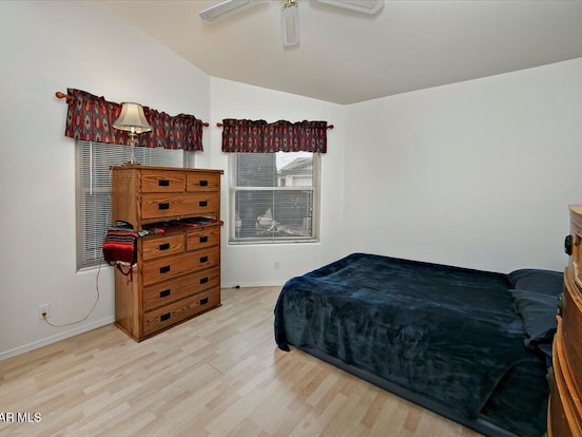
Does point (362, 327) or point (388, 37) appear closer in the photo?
point (362, 327)

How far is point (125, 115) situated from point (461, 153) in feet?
11.0

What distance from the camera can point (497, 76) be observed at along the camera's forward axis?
9.94 ft

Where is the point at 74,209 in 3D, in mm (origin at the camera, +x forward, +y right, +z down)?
(2489, -1897, -78)

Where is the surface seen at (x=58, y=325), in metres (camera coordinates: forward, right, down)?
(2.42, -1.98, 0.91)

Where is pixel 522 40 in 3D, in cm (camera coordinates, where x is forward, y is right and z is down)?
(245, 185, -143)

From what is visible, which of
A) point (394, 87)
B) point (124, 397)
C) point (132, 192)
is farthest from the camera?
point (394, 87)

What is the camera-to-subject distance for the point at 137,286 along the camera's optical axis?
8.11ft

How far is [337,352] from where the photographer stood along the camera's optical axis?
212cm

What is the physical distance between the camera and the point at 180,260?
2.79m

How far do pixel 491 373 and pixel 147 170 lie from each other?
2.72 meters

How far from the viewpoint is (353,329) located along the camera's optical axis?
203 centimetres

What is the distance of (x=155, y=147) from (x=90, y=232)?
1049mm

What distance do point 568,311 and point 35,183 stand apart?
3.21 m

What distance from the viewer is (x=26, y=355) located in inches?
86.6

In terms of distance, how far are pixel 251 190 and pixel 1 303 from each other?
2.60 metres

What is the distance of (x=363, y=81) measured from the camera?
334 centimetres

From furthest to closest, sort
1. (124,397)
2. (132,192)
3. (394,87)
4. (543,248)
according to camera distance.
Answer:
(394,87) → (543,248) → (132,192) → (124,397)

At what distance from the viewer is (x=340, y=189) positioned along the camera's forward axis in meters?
4.18

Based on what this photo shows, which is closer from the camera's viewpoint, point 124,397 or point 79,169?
point 124,397

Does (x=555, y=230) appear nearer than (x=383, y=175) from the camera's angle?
Yes

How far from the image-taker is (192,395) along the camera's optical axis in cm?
186

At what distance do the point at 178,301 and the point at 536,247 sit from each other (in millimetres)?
3485
